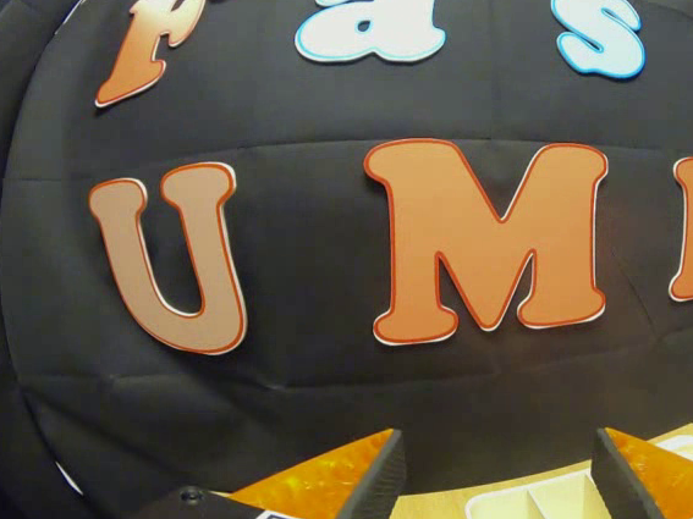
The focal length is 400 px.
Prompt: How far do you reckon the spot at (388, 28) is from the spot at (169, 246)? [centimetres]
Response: ~46.0 centimetres

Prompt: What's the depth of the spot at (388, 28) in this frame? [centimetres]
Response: ~46.5 centimetres

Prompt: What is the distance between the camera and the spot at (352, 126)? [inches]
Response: ~19.6 inches

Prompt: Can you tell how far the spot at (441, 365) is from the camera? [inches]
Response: ~21.3 inches

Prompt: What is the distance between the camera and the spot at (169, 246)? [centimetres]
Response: ~54.0 centimetres

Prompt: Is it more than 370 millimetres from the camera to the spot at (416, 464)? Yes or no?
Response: yes

